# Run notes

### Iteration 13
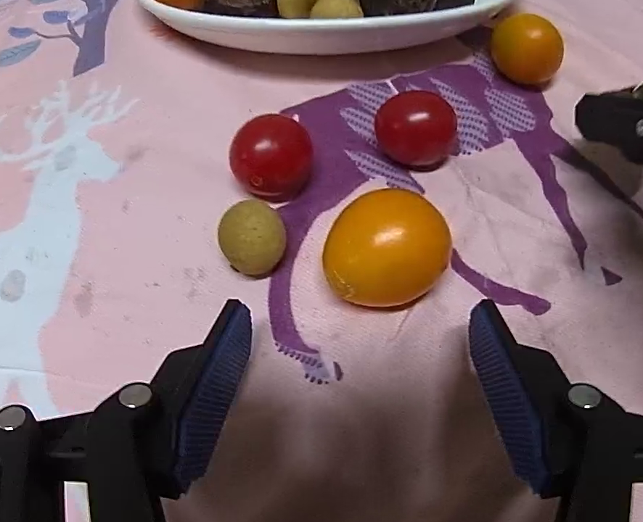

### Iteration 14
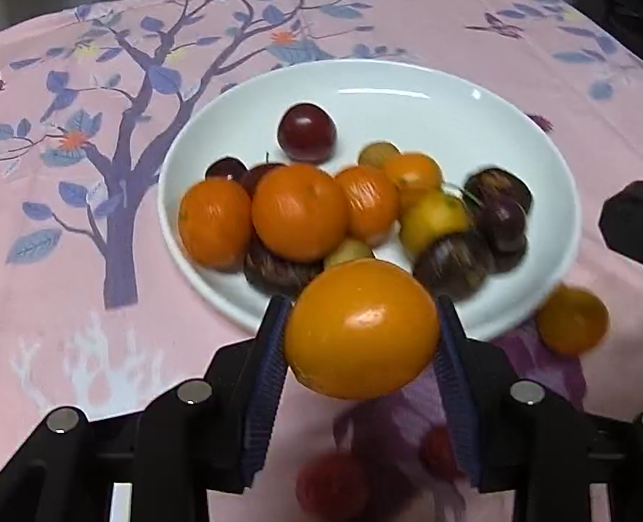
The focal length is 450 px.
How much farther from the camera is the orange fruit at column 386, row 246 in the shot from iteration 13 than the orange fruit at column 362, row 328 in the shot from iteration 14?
2.1 cm


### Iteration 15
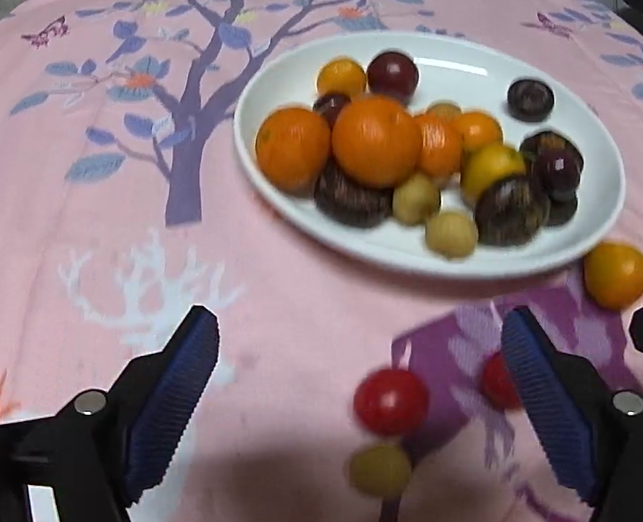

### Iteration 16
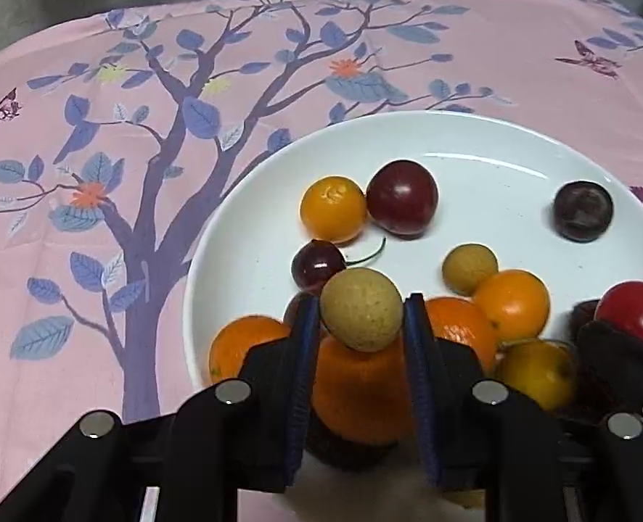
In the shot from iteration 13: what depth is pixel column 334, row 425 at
12.2 cm

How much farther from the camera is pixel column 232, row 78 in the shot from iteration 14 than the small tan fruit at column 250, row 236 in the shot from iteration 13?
22.8 cm

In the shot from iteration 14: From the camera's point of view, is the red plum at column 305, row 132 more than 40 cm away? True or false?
False

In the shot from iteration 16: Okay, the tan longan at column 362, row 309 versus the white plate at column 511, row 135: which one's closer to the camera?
The tan longan

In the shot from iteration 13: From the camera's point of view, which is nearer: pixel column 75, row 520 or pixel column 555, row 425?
Pixel column 555, row 425

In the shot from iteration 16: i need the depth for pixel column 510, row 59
36.3 cm

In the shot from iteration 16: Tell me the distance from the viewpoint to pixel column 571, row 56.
36.7 cm

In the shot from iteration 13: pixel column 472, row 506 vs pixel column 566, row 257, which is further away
Pixel column 566, row 257

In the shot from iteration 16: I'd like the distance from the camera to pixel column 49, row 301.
23.5 cm

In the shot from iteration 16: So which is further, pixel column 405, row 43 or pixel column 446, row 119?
Pixel column 405, row 43

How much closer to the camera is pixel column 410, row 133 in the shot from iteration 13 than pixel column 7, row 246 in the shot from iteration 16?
9.9 cm

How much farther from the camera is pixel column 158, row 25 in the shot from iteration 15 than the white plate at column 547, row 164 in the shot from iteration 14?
13.3 cm

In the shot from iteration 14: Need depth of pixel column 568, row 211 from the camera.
23.4 cm

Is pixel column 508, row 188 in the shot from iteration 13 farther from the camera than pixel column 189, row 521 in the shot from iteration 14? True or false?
True

